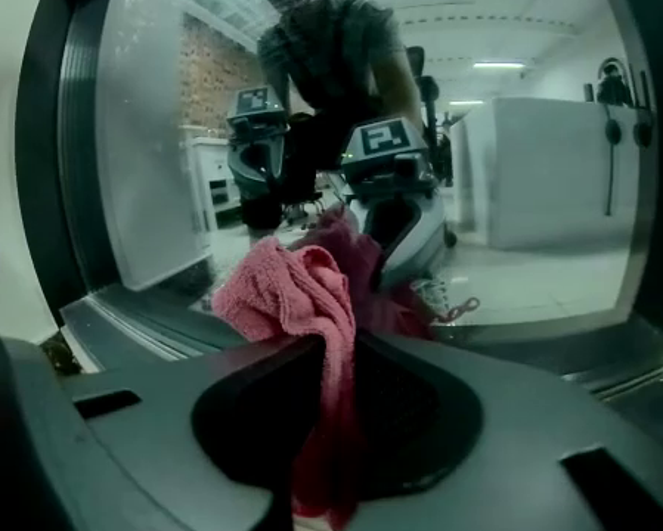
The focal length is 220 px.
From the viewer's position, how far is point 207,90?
1.90 m

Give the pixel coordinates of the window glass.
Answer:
(529, 81)

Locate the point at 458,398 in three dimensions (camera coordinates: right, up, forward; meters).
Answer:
(0.032, -0.037, 0.052)

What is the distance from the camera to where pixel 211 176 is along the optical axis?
170.8 centimetres

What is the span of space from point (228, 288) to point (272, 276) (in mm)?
26

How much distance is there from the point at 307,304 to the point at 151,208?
64.1 cm

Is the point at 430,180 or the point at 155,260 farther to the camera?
the point at 155,260

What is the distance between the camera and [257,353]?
0.272 ft

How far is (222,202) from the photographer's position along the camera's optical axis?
1857 millimetres

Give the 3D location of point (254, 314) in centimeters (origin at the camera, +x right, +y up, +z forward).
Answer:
(-3.8, -2.5, 11.1)

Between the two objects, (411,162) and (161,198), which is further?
(161,198)

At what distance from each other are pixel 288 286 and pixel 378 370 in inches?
2.09

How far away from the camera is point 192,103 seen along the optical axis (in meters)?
1.79

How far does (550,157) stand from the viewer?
50.8cm

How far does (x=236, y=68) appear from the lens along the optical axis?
2175mm

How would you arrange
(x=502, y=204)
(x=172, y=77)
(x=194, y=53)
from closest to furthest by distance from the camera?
(x=172, y=77) < (x=502, y=204) < (x=194, y=53)

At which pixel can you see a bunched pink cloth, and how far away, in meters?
(291, 288), 0.105 meters

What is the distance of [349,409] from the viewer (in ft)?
0.35

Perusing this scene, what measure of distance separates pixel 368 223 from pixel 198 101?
2799 mm
